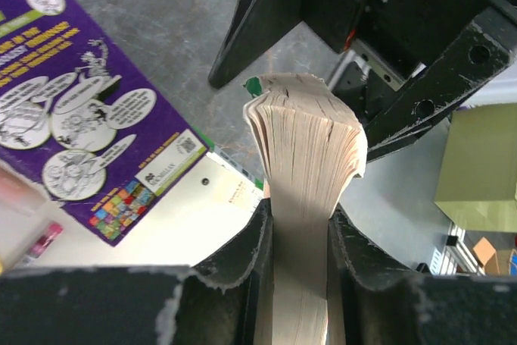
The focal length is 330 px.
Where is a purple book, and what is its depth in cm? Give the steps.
Position in the image: (84, 128)
Opposite edges: (7, 162), (123, 54)
Apparent size = sqrt((123 - 7)^2 + (162 - 54)^2) = 158 px
Real size ≈ 12.5 cm
Distance from the camera = focal length * real size / apparent size = 330 * 12.5 / 158 = 26.1 cm
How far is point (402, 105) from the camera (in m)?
0.153
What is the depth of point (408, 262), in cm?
68.2
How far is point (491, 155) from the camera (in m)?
0.729
